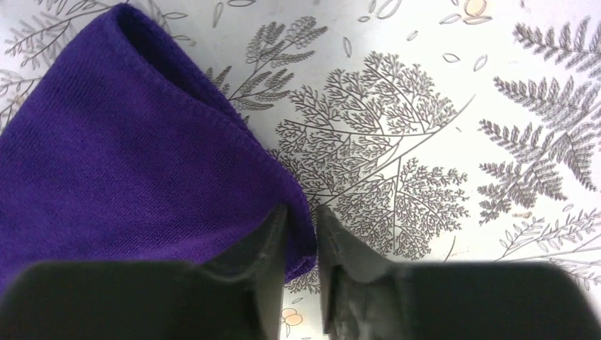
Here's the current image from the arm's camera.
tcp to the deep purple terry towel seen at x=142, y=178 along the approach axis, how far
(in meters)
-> 0.007 meters.
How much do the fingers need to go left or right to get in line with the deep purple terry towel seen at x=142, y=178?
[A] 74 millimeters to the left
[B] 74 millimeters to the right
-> [A]
